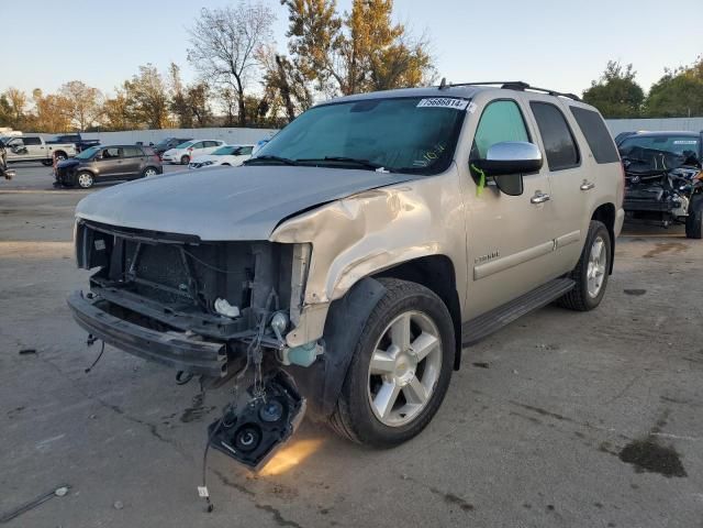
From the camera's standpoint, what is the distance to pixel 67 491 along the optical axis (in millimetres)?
2707

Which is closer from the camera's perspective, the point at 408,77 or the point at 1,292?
the point at 1,292

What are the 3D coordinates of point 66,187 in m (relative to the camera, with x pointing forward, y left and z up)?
(21.36, 10.78, 2.89)

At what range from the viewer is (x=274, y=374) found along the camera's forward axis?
265 cm

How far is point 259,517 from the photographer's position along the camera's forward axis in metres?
2.50

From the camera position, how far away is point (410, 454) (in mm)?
2980

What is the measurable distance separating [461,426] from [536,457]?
0.47m

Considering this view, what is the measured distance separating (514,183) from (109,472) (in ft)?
9.42

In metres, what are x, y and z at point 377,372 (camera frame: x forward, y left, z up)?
(2.89, -0.13, -0.55)

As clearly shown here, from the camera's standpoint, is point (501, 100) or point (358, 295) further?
point (501, 100)

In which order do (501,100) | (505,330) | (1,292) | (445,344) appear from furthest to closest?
(1,292), (505,330), (501,100), (445,344)

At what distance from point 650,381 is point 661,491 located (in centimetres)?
138

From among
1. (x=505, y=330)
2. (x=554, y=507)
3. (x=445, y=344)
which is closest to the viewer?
(x=554, y=507)

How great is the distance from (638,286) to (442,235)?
14.1ft

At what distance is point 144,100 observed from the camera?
207 feet

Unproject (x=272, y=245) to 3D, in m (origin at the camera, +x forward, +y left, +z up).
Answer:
(2.51, 0.35, 0.08)

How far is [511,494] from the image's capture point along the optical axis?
2627 mm

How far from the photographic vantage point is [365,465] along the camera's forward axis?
2.89m

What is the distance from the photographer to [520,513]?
2500mm

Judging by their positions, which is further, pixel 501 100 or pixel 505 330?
pixel 505 330

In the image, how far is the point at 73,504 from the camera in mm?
2611

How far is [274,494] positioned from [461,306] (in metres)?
1.53

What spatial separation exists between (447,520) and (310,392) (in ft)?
2.71
